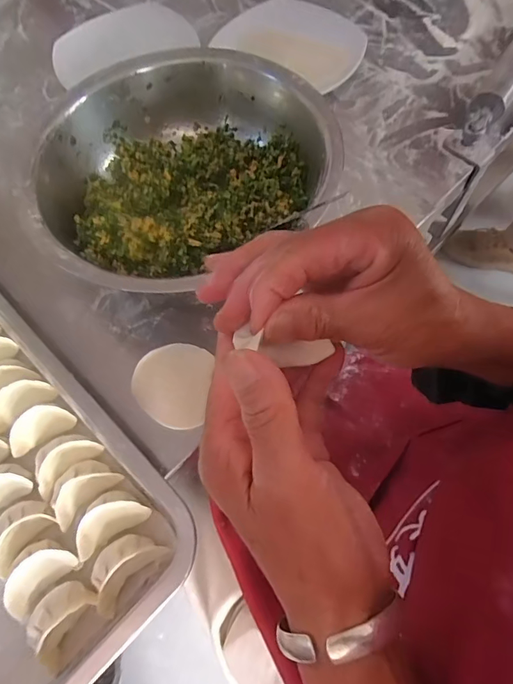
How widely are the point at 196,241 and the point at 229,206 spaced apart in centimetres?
6.8

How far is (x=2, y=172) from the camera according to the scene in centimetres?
51.7

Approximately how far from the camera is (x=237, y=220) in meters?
0.401

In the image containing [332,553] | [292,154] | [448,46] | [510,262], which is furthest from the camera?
[510,262]

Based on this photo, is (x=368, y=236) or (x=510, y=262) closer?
(x=368, y=236)

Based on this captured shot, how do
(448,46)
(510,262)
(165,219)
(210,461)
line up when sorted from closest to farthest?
(210,461)
(165,219)
(448,46)
(510,262)

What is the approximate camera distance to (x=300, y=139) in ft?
1.425

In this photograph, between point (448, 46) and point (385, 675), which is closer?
point (385, 675)

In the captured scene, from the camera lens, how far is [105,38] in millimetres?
603

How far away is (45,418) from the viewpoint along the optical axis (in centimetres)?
34.9

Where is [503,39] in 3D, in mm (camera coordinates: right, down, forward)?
(321, -392, 565)

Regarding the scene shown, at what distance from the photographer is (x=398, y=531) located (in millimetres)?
286

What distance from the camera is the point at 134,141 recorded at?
48.5 centimetres

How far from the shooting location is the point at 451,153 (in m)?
0.476

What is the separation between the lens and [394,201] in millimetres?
461

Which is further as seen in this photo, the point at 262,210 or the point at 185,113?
the point at 185,113

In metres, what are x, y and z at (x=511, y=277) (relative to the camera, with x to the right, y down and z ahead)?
(0.672, -0.171, 1.148)

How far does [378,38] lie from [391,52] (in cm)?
3.9

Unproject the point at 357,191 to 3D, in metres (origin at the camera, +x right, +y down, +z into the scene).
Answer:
(0.108, -0.161, 0.466)

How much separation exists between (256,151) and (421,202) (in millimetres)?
184

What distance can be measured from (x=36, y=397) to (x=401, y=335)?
1.007 feet

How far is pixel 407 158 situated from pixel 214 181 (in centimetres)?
21.7

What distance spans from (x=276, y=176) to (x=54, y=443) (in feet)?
1.024
